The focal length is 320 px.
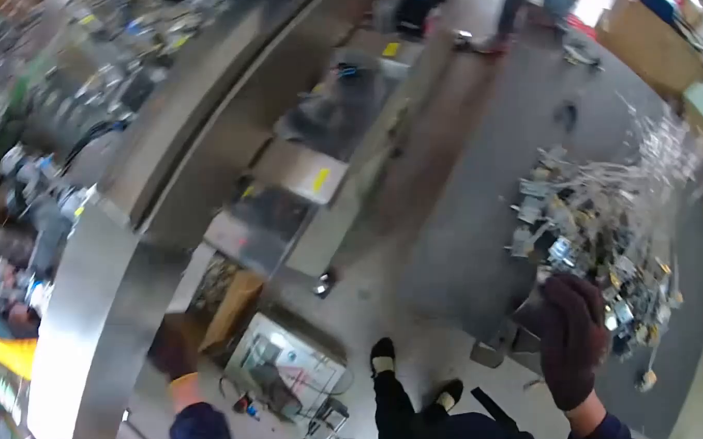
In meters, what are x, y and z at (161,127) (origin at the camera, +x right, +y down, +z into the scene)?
(-0.230, -0.120, 0.329)

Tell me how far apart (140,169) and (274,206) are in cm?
36.8

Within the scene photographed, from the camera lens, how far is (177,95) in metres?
0.335

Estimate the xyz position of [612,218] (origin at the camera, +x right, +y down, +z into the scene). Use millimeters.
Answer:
(507, -18, 460)

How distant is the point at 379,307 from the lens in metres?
1.306

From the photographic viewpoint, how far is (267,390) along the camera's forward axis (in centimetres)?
103.8

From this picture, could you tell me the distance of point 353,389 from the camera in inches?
45.49

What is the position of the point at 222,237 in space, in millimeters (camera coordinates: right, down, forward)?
(-293, 37, 681)

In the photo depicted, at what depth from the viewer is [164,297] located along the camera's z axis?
38.8 cm

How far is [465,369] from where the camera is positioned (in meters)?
1.202

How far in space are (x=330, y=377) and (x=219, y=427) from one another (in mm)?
796

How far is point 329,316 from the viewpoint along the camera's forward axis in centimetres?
126.7

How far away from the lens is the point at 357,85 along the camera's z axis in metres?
0.738

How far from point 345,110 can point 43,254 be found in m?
0.828

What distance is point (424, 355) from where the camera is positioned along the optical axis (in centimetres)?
126.1

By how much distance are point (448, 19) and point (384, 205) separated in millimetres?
1387
